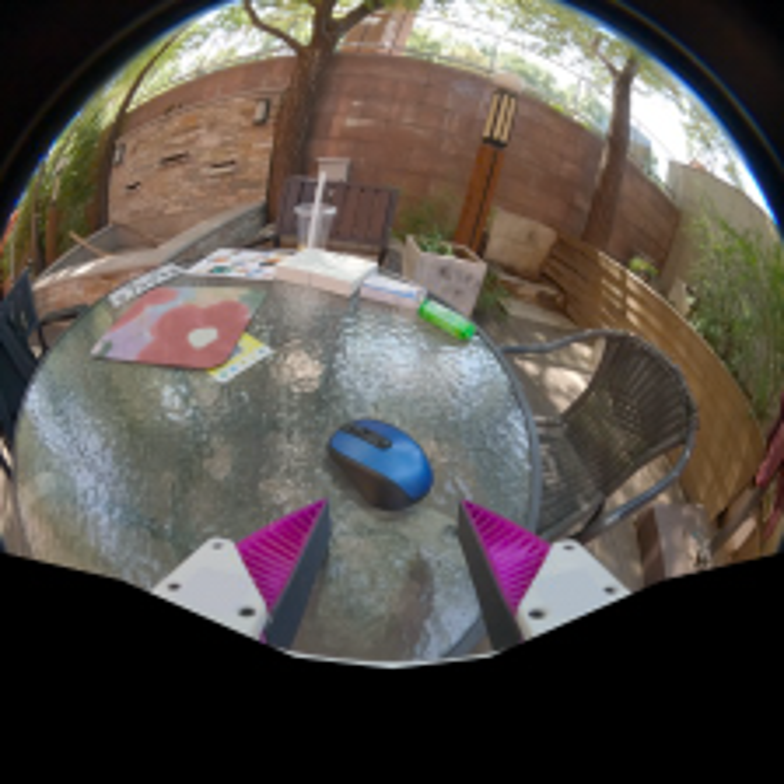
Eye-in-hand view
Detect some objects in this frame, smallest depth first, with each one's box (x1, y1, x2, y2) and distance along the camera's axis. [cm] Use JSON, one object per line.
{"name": "blue computer mouse", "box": [329, 420, 434, 511], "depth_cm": 22.9}
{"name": "yellow paper", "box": [210, 332, 273, 382], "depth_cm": 33.6}
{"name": "floral mouse pad", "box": [91, 287, 262, 368], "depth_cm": 34.3}
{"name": "white book", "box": [360, 273, 427, 308], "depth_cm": 48.3}
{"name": "white book", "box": [276, 248, 378, 298], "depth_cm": 48.5}
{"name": "white book", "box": [189, 248, 284, 280], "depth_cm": 52.5}
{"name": "clear plastic cup", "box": [294, 203, 336, 248], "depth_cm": 53.4}
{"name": "brown wicker chair", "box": [500, 329, 696, 542], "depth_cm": 66.1}
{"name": "stone planter", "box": [402, 234, 486, 318], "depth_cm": 166.6}
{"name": "white box", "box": [315, 158, 350, 182], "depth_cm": 243.5}

